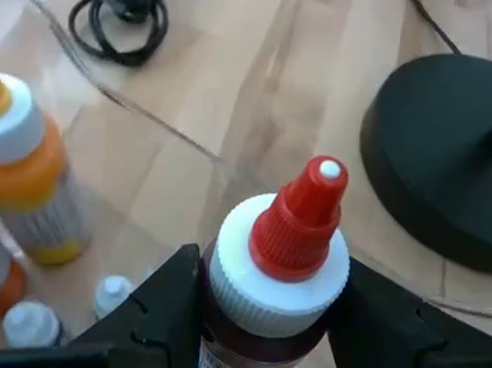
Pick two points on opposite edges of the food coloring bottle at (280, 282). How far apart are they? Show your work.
Actual size ≈ 2.9 cm
Opposite edges: (202, 279), (343, 285)
Size in the image = √((343 − 202)² + (285 − 279)²) = 141 px
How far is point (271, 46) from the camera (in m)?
0.30
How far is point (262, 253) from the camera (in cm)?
7.9
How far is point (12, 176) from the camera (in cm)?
13.5
